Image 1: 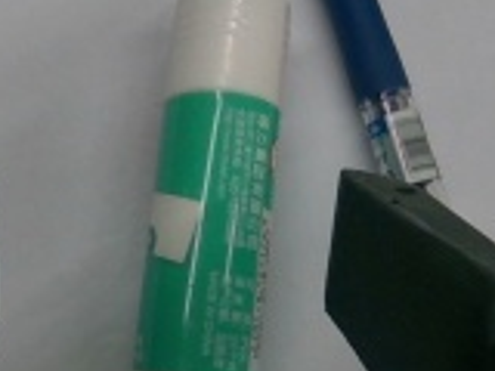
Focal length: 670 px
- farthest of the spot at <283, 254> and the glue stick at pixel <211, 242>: spot at <283, 254>
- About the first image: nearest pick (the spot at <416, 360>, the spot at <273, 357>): spot at <416, 360>
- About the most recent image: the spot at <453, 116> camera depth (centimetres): 17.2
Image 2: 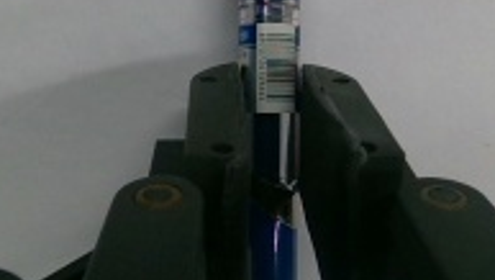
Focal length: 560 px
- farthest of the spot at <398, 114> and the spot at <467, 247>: spot at <398, 114>
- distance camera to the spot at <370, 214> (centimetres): 7.8
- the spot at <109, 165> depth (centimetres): 10.8
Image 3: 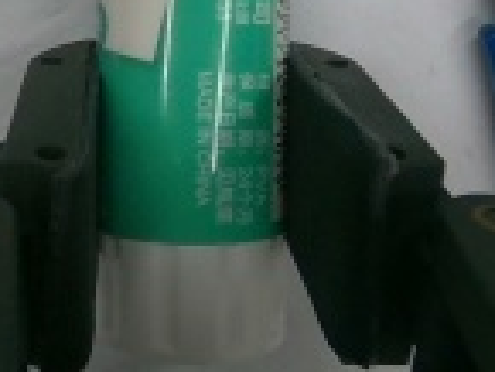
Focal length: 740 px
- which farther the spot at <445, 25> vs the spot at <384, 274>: spot at <445, 25>
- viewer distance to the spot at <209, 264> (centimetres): 8.5
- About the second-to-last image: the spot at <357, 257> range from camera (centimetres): 8.0
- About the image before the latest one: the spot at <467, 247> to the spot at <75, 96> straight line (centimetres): 7.4
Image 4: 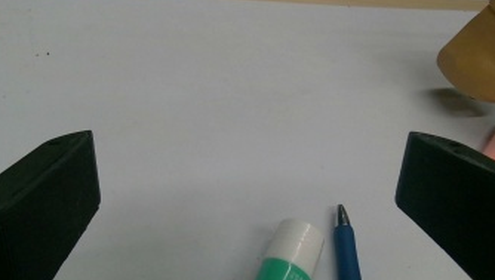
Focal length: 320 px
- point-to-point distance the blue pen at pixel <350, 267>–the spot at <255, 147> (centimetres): 9.6
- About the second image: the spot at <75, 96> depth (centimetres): 10.6
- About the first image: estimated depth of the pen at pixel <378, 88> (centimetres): 16.2
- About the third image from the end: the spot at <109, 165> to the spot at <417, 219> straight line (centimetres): 6.1
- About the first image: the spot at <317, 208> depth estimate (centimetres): 16.1
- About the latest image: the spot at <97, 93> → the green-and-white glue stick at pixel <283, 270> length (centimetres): 17.2
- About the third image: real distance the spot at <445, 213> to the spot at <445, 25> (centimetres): 5.0
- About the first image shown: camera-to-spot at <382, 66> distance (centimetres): 16.2
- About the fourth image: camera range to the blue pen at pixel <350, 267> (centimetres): 17.9
